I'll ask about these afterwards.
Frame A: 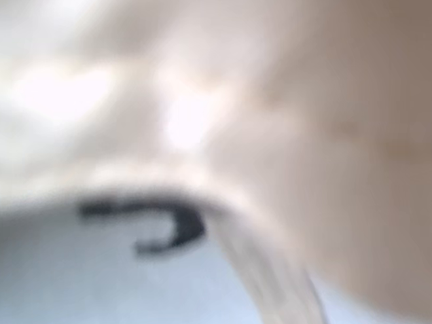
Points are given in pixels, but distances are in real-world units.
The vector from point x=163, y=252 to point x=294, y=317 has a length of 3.2 cm.
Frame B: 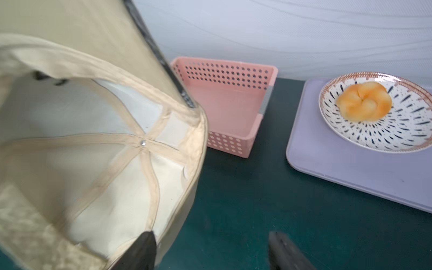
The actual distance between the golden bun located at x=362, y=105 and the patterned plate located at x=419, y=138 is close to 10.7 cm.
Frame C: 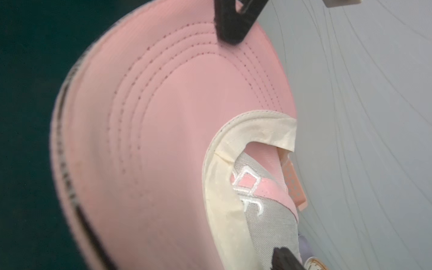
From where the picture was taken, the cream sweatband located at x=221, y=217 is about 11.6 cm away.
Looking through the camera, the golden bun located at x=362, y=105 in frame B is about 39.5 cm away.
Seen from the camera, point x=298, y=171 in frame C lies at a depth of 60.6 cm.
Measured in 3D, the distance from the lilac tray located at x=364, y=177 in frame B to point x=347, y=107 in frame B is 14.3 cm.
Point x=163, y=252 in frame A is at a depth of 10.8 cm.
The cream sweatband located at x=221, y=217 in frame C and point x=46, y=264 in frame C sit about 19.4 cm from each other.
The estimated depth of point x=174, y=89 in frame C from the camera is 10.0 cm.
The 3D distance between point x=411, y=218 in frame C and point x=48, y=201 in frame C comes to 65.2 cm.
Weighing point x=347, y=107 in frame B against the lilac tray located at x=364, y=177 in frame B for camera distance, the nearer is the lilac tray located at x=364, y=177 in frame B.
